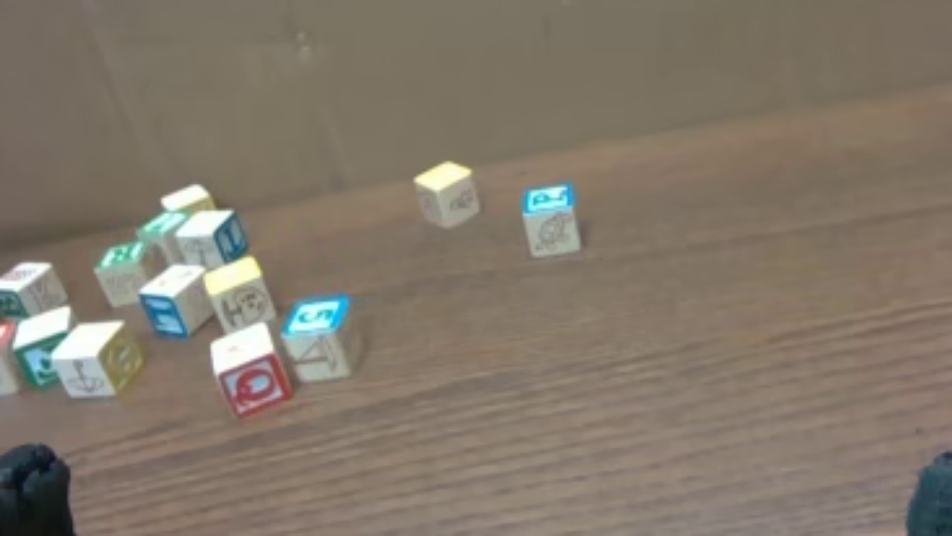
Forward distance along the tool axis, fingertips to the white block located at (x=175, y=295)? (Unit: cm)
Answer: 34.1
Sideways adjustment for the white block located at (x=175, y=295)? (Unit: cm)
Answer: left 19.6
